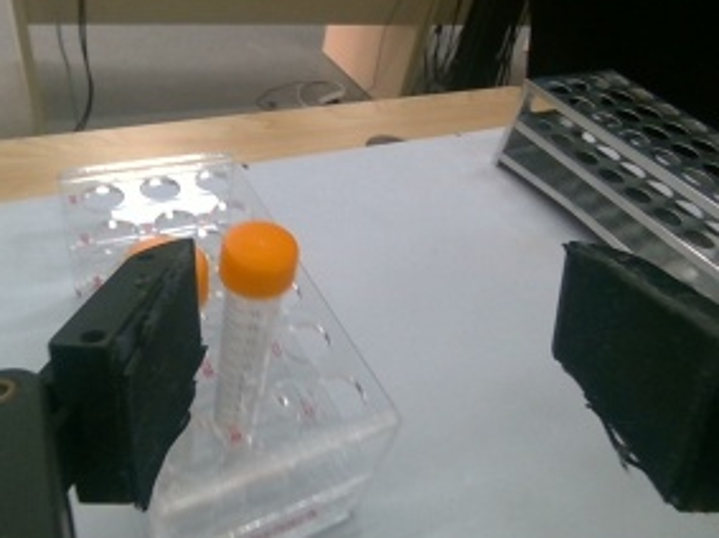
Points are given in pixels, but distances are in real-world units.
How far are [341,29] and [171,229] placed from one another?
213.7 cm

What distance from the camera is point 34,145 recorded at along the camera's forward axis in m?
0.38

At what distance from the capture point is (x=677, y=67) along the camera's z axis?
107.5 centimetres

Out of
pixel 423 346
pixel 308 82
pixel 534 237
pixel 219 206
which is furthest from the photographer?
pixel 308 82

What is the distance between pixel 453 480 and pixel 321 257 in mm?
146

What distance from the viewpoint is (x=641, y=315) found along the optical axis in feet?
0.28

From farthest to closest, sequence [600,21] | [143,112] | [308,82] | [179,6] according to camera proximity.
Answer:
1. [308,82]
2. [143,112]
3. [179,6]
4. [600,21]

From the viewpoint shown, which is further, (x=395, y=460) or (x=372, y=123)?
(x=372, y=123)

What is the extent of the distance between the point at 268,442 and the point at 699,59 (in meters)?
1.16

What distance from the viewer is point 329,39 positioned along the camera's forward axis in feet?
7.43

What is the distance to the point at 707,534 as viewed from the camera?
252mm

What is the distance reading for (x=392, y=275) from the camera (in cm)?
33.0

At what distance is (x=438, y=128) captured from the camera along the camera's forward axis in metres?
0.53

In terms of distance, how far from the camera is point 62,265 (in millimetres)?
280

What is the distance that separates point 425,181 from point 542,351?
161mm

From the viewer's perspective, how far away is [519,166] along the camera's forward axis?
435mm

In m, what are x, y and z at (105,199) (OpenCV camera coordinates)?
(-0.105, -0.029, 0.219)

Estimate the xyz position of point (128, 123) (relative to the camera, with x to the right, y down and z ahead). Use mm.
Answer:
(-693, -438, 1599)

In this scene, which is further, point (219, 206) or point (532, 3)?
point (532, 3)

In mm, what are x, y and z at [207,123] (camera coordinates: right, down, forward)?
(-127, -122, 450)

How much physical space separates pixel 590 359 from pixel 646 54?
125.2 cm

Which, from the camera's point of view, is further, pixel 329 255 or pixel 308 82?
pixel 308 82

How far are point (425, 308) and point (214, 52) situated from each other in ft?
6.79
